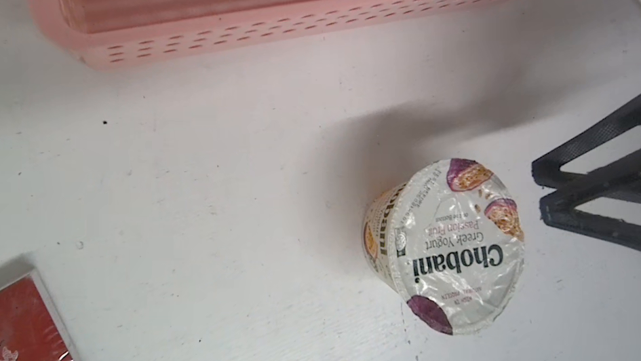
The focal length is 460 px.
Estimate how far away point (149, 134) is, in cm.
27.4
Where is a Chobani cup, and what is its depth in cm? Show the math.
Pixel: (442, 230)
Endpoints: (399, 185), (507, 300)
Size in pixels = sqrt((507 - 399)^2 + (300 - 185)^2) = 158 px
Actual size: about 8.3 cm
Distance = focal length * actual size / size in pixels = 460 * 8.3 / 158 = 24.2 cm
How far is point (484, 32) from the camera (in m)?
0.35
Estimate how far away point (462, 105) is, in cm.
34.2
